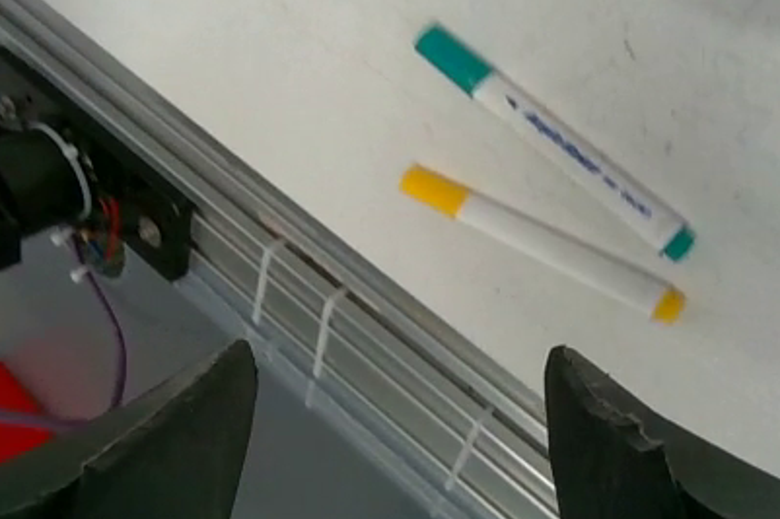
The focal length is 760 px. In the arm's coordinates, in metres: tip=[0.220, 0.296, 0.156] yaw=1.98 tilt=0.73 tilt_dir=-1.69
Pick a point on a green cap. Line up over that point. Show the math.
Green cap: pixel (440, 49)
Going straight down, the gripper lands at: (684, 148)
Error right in the image ~ -0.091 m
Error up in the image ~ 0.019 m
Image right, in the arm's axes = (cos(yaw), sin(yaw)) = (cos(1.98), sin(1.98)) = (-0.398, 0.917)
Image up, in the arm's axes = (-sin(yaw), cos(yaw)) = (-0.917, -0.398)
Move = error right * image right + error up * image up = -0.091 * (-0.398, 0.917) + 0.019 * (-0.917, -0.398) = (0.019, -0.091) m
Target = tip + move = (0.220, 0.296) + (0.019, -0.091) = (0.239, 0.205) m
Distance to move = sqrt(0.019**2 + (-0.091)**2) = 0.093 m
Lined up to begin with (within 0.02 m)? 0.093 >= 0.02, so no
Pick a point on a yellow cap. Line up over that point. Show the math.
Yellow cap: pixel (423, 185)
Going straight down, the gripper lands at: (684, 148)
Error right in the image ~ -0.101 m
Error up in the image ~ -0.039 m
Image right, in the arm's axes = (cos(yaw), sin(yaw)) = (cos(1.98), sin(1.98)) = (-0.398, 0.917)
Image up, in the arm's axes = (-sin(yaw), cos(yaw)) = (-0.917, -0.398)
Move = error right * image right + error up * image up = -0.101 * (-0.398, 0.917) + (-0.039) * (-0.917, -0.398) = (0.076, -0.077) m
Target = tip + move = (0.220, 0.296) + (0.076, -0.077) = (0.296, 0.219) m
Distance to move = sqrt(0.076**2 + (-0.077)**2) = 0.108 m
Lined up to begin with (within 0.02 m)? 0.108 >= 0.02, so no
